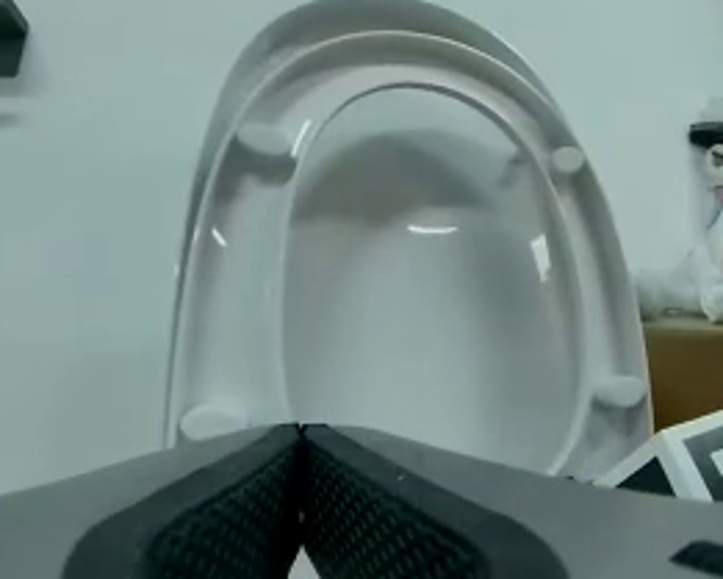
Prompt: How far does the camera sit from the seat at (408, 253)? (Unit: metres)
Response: 0.373 m

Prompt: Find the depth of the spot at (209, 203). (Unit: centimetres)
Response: 27.0 cm

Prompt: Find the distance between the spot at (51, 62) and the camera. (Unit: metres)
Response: 0.505 m

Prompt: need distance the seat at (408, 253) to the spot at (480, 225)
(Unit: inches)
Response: 3.1 in

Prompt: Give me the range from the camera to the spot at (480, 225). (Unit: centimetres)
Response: 39.2 cm

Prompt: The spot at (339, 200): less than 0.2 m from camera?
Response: No

